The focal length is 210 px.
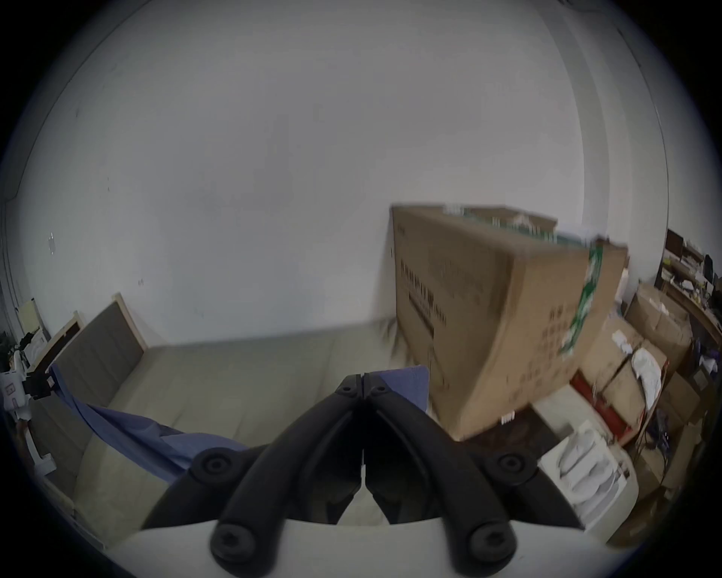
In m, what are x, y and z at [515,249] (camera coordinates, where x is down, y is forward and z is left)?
(-0.052, 0.230, -0.203)

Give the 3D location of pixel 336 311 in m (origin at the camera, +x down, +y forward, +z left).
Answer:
(0.094, 0.923, 0.107)

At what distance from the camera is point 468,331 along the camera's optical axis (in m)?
0.353

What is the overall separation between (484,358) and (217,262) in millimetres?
950

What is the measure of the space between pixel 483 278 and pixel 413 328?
43.4 centimetres

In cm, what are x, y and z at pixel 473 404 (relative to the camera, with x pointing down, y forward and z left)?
(25.2, 38.3, -24.7)

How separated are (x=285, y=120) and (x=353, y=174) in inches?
12.96

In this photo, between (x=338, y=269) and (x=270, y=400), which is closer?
(x=270, y=400)

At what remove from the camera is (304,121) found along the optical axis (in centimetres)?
58.6

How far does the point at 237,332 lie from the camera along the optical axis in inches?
35.57

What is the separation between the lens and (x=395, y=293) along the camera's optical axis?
3.050 feet

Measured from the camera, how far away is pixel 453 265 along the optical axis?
0.382 metres

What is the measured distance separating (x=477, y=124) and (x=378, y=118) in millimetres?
435

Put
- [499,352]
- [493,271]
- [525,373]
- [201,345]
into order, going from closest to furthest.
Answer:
[493,271], [499,352], [525,373], [201,345]

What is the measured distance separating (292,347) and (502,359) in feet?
2.460

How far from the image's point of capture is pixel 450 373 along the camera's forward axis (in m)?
0.433

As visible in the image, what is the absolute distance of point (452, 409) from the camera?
16.79 inches

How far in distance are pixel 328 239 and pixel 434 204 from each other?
444 millimetres

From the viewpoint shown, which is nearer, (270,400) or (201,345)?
(270,400)

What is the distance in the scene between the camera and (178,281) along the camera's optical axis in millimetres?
757

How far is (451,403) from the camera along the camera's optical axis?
0.431m

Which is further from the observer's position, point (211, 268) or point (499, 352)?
point (211, 268)

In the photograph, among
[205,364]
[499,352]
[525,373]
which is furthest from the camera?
[205,364]
